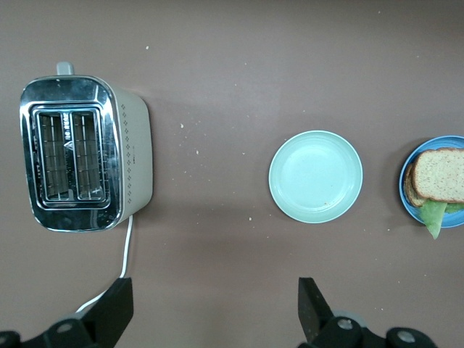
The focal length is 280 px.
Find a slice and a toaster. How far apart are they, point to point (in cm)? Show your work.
Slice: pixel (438, 168), depth ≈ 55.9 cm
Toaster: pixel (85, 133), depth ≈ 46.1 cm
Difference across the image ≈ 65.9 cm
Depth difference = 55.9 − 46.1 = 9.8 cm
Total distance = √(difference across the image² + depth difference²) = √(65.9² + 9.8²) = 66.6 cm
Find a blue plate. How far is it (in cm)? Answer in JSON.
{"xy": [453, 220], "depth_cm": 60.7}
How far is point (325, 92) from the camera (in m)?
0.596
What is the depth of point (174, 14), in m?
0.580
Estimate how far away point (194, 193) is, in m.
0.627
